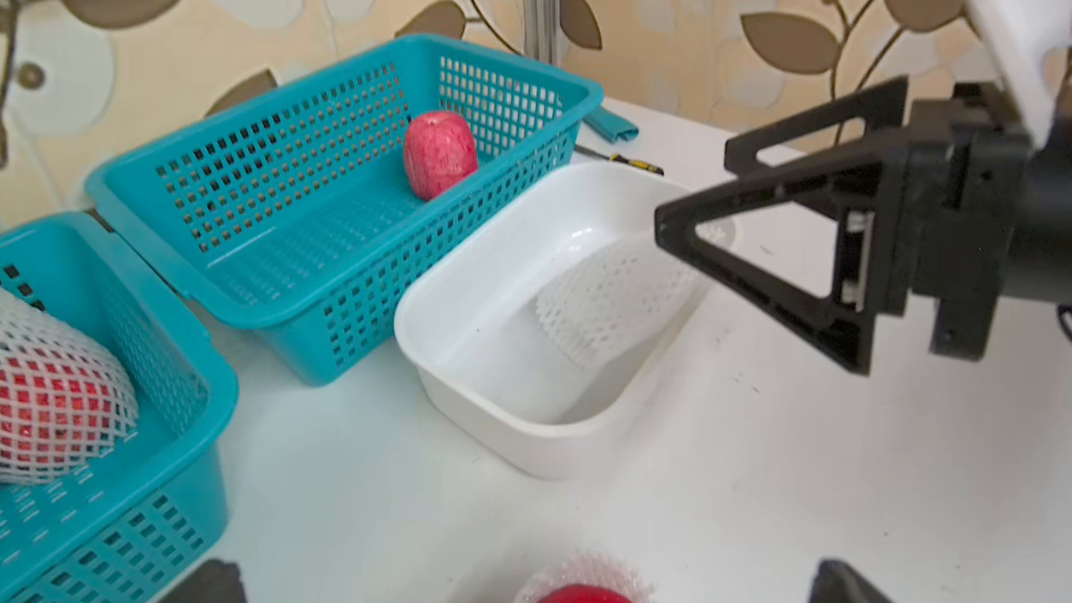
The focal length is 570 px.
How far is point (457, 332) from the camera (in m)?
0.42
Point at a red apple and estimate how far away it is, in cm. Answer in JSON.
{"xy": [438, 147], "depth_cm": 51.7}
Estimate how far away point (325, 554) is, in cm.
31.7
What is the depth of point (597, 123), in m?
0.64
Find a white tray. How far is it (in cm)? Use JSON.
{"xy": [490, 336], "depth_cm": 42.9}
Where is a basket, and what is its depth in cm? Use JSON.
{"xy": [268, 208], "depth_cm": 53.1}
